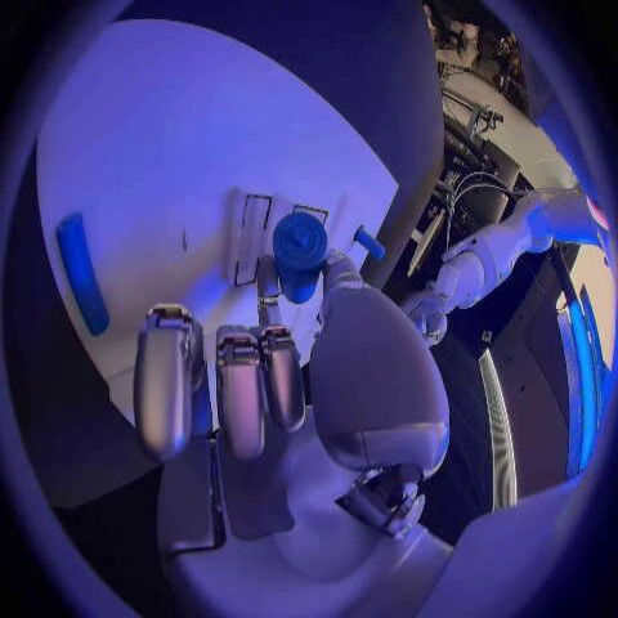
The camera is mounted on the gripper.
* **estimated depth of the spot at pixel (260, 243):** 13 centimetres
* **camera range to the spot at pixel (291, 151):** 10 centimetres
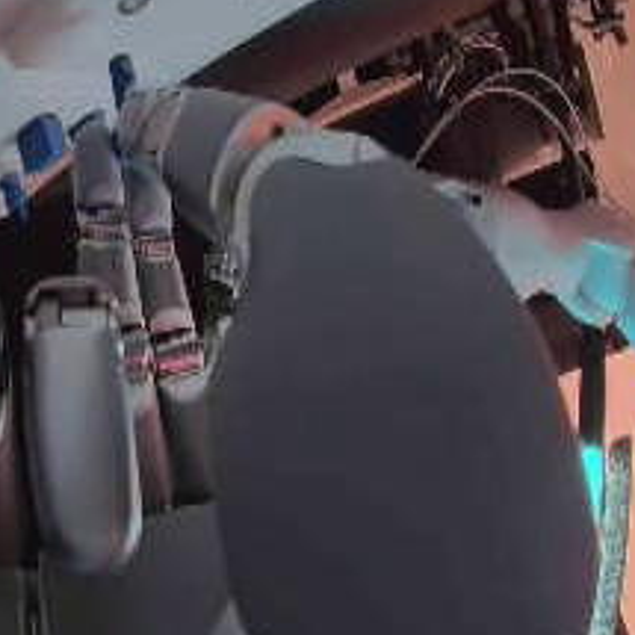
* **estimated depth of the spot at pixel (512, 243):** 43 centimetres
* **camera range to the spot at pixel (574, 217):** 47 centimetres
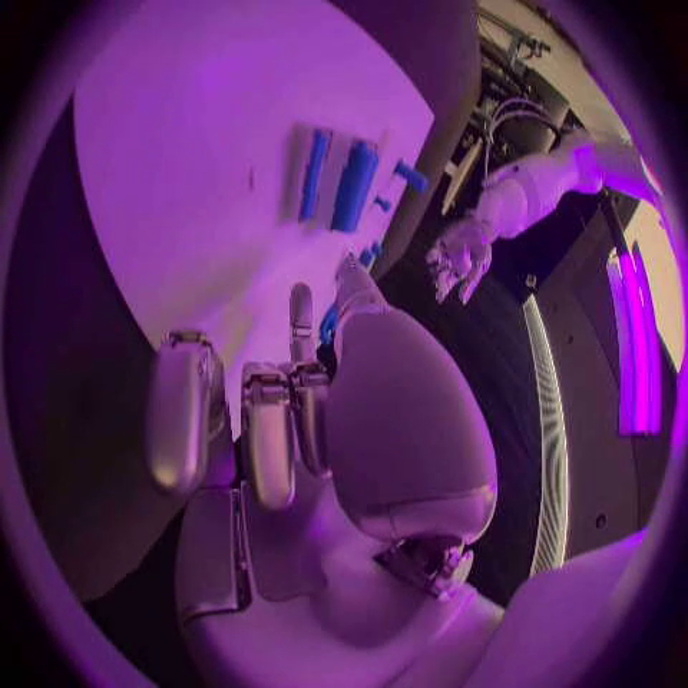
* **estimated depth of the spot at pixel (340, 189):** 14 centimetres
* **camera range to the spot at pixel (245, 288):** 14 centimetres
